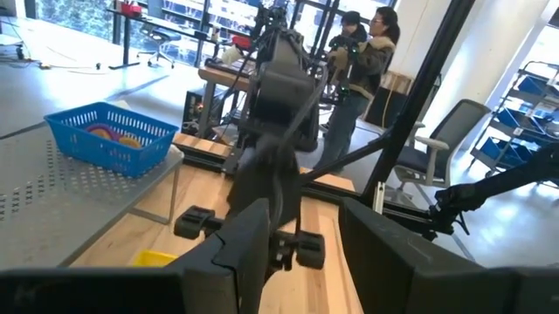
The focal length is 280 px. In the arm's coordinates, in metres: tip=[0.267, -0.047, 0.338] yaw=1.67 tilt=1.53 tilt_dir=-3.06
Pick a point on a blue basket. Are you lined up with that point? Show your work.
Blue basket: pixel (131, 160)
Where the gripper would land if it went straight down: below the image
Gap right in the image ≈ -0.188 m
Gap up in the image ≈ 0.277 m
Image right, in the arm's axes = (cos(yaw), sin(yaw)) = (cos(1.67), sin(1.67)) = (-0.099, 0.995)
Image up, in the arm's axes = (-sin(yaw), cos(yaw)) = (-0.995, -0.099)
Move = gap right · image right + gap up · image up = -0.188 · (-0.099, 0.995) + 0.277 · (-0.995, -0.099) = (-0.257, -0.214) m
New position = tip + move = (0.267, -0.047) + (-0.257, -0.214) = (0.010, -0.261) m
Distance to move = √((-0.257)² + (-0.214)²) = 0.334 m
Lined up (within 0.02 m)? 0.334 ≥ 0.02, so no
